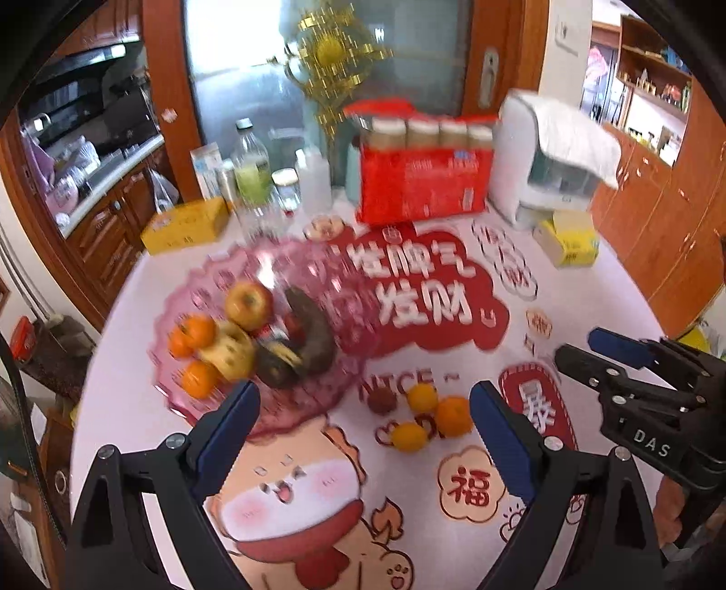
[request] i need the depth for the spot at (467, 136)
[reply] Approx. 0.418 m.
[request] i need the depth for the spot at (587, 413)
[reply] Approx. 0.273 m.
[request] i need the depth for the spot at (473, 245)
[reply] Approx. 0.481 m.
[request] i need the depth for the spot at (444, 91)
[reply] Approx. 0.462 m.
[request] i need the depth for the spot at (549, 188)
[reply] Approx. 0.432 m.
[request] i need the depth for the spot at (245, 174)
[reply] Approx. 0.458 m.
